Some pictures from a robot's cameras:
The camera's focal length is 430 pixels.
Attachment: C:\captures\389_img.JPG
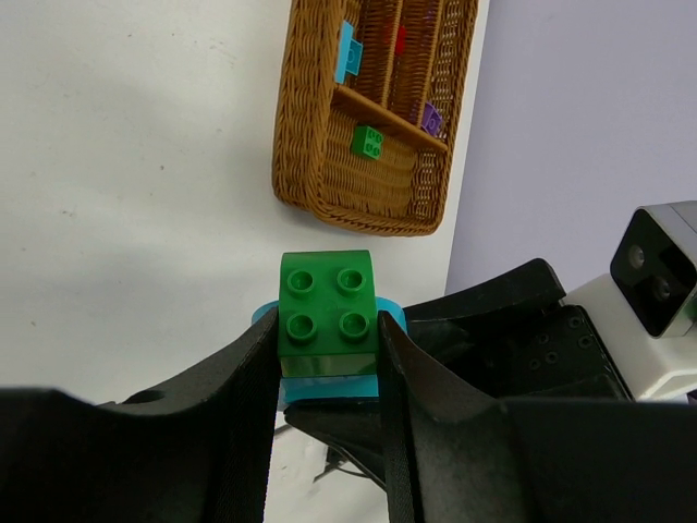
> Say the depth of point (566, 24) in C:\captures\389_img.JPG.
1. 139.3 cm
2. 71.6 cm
2. 71.6 cm
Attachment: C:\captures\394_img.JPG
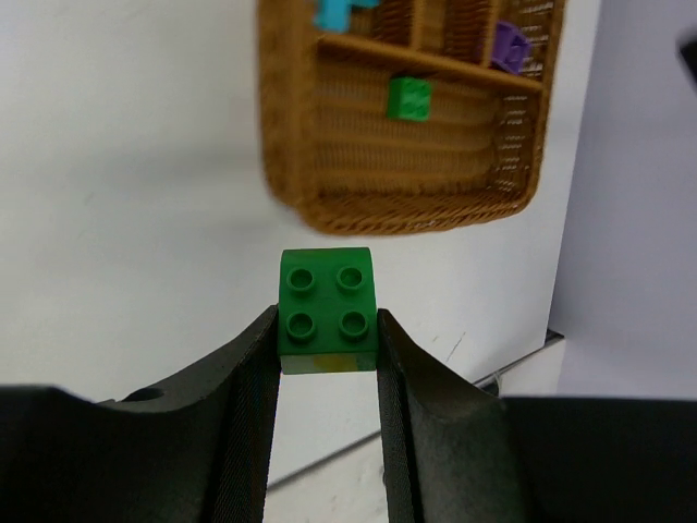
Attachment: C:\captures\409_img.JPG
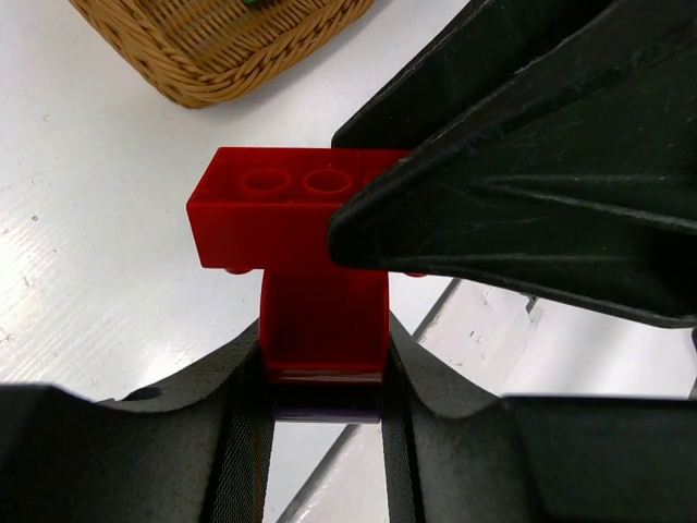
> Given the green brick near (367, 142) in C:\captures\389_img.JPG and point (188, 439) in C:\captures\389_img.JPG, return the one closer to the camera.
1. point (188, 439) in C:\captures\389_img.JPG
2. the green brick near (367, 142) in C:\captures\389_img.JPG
1. point (188, 439) in C:\captures\389_img.JPG
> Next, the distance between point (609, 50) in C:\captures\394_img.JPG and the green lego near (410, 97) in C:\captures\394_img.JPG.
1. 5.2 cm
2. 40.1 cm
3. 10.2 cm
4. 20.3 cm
2. 40.1 cm
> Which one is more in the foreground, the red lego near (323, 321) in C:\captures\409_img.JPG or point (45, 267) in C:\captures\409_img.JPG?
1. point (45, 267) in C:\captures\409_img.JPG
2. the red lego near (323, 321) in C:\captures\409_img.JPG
2. the red lego near (323, 321) in C:\captures\409_img.JPG
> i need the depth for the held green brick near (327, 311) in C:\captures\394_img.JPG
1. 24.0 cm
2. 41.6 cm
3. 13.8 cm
3. 13.8 cm
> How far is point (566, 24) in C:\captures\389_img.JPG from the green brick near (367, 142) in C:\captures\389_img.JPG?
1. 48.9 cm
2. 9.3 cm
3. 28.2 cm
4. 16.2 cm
1. 48.9 cm
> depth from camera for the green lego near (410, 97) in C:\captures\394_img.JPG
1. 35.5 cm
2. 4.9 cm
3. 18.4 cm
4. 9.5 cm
1. 35.5 cm
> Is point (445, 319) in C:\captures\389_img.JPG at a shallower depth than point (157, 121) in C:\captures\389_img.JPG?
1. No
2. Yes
2. Yes
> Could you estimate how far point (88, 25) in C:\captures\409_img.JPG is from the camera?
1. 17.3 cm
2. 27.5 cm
2. 27.5 cm
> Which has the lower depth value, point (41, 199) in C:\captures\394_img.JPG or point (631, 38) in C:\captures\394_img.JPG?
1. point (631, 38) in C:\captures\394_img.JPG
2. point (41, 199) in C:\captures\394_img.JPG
2. point (41, 199) in C:\captures\394_img.JPG
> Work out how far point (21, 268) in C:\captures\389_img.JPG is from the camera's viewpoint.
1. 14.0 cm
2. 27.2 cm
2. 27.2 cm
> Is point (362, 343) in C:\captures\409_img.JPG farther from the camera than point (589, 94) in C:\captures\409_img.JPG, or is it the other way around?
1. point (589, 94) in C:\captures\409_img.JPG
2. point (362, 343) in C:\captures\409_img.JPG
2. point (362, 343) in C:\captures\409_img.JPG
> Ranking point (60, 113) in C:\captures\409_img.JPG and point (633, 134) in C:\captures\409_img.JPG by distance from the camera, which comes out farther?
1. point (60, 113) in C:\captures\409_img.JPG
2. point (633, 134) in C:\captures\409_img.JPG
1. point (60, 113) in C:\captures\409_img.JPG
